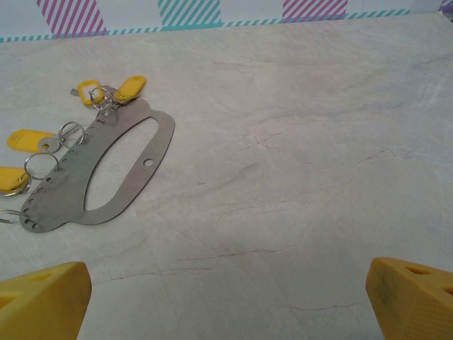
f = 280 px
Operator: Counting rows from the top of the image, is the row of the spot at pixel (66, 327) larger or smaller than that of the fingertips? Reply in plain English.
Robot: The row number is larger for the spot at pixel (66, 327).
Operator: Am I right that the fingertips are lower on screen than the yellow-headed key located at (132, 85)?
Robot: Yes.
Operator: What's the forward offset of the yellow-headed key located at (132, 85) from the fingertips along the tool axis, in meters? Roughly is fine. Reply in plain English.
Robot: Along the tool axis, the yellow-headed key located at (132, 85) sits beyond the tool tip by 0.23 meters.
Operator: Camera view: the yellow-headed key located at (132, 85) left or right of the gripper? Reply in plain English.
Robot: From the hand's current position, the yellow-headed key located at (132, 85) is to the left.
